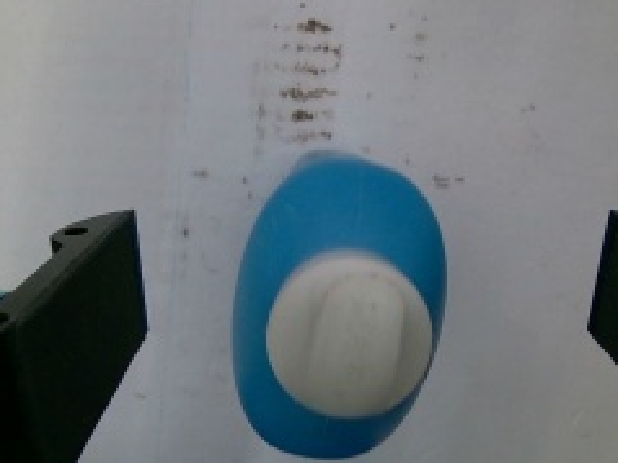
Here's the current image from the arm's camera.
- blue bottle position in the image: 340,306
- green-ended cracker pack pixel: can't see any green-ended cracker pack
